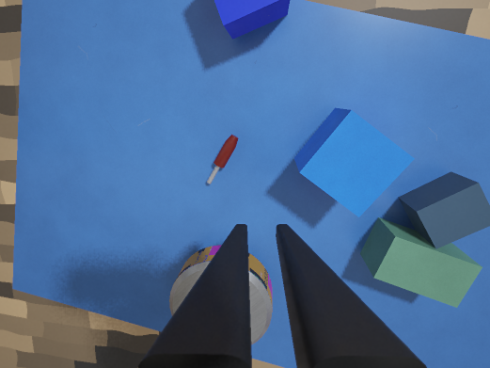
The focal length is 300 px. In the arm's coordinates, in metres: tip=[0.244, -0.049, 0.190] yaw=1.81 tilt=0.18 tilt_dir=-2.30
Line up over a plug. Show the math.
Plug: at (224, 155)
Going straight down, the gripper lands at: (265, 182)
Gap right in the image: about -0.032 m
Gap up in the image: about 0.023 m
Image right, in the arm's axes = (cos(yaw), sin(yaw)) = (cos(1.81), sin(1.81)) = (-0.237, 0.972)
Image up, in the arm's axes = (-sin(yaw), cos(yaw)) = (-0.972, -0.237)
Move = gap right * image right + gap up * image up = -0.032 * (-0.237, 0.972) + 0.023 * (-0.972, -0.237) = (-0.015, -0.037) m
Target = tip + move = (0.244, -0.049) + (-0.015, -0.037) = (0.229, -0.086) m
Distance to move = sqrt((-0.015)^2 + (-0.037)^2) = 0.040 m
Lined up already (within 0.02 m)? 0.040 >= 0.02, so no
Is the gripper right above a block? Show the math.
Block: at (351, 160)
Going straight down, the gripper lands at: (265, 182)
Gap right in the image: about 0.054 m
Gap up in the image: about 0.029 m
Image right, in the arm's axes = (cos(yaw), sin(yaw)) = (cos(1.81), sin(1.81)) = (-0.237, 0.972)
Image up, in the arm's axes = (-sin(yaw), cos(yaw)) = (-0.972, -0.237)
Move = gap right * image right + gap up * image up = 0.054 * (-0.237, 0.972) + 0.029 * (-0.972, -0.237) = (-0.041, 0.046) m
Target = tip + move = (0.244, -0.049) + (-0.041, 0.046) = (0.203, -0.003) m
Distance to move = sqrt((-0.041)^2 + 0.046^2) = 0.062 m
Lined up (within 0.02 m)? 0.062 >= 0.02, so no
